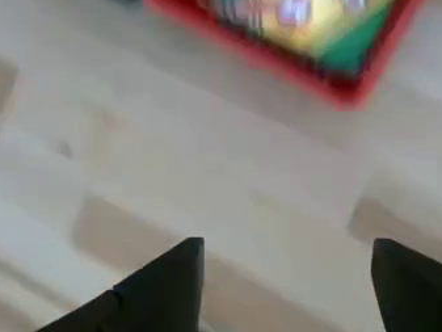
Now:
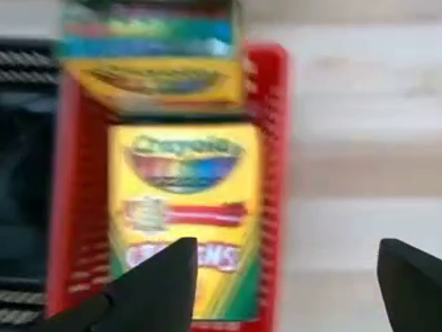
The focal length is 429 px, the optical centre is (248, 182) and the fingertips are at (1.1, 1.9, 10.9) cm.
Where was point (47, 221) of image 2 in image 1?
out of view
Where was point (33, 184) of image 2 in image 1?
out of view
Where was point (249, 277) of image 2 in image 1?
[368, 24]
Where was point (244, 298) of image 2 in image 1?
[353, 44]
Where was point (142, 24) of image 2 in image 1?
out of view
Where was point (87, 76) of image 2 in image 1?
out of view
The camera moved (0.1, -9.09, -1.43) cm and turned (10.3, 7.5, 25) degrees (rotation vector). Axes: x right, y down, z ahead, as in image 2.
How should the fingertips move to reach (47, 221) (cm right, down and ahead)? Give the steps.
In image 1: out of view, so can't triangulate
Estimated depth ~ 25.4 cm
Right of the camera = (x - centre x) * depth / focal length = (47 - 248) * 25.4 / 429 = -11.9 cm
Down from the camera = (y - centre y) * depth / focal length = (221 - 182) * 25.4 / 429 = 2.3 cm
Offset = (right, down, depth) - fingertips = (-11.9, 2.3, 25.4) - (1.1, 1.9, 10.9) = (-13.0, 0.4, 14.5) cm
Between the fingers? no
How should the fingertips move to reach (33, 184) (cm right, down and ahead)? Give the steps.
In image 1: out of view, so can't triangulate
Estimated depth ~ 24.1 cm
Right of the camera = (x - centre x) * depth / focal length = (33 - 248) * 24.1 / 429 = -12.1 cm
Down from the camera = (y - centre y) * depth / focal length = (184 - 182) * 24.1 / 429 = 0.1 cm
Offset = (right, down, depth) - fingertips = (-12.1, 0.1, 24.1) - (1.1, 1.9, 10.9) = (-13.2, -1.8, 13.2) cm
Between the fingers? no
